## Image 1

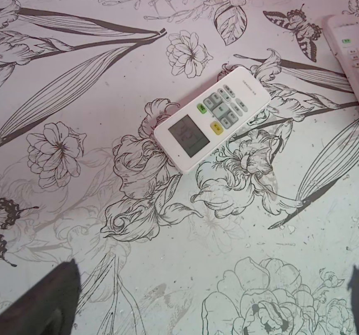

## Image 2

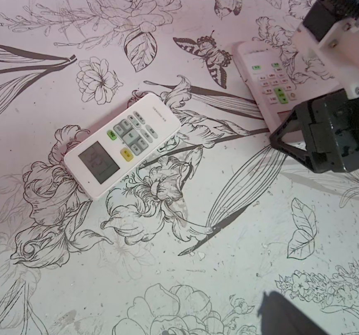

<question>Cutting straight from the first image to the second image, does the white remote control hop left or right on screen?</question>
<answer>left</answer>
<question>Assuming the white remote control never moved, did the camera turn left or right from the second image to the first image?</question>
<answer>left</answer>
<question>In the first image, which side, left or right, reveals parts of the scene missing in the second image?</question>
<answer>left</answer>
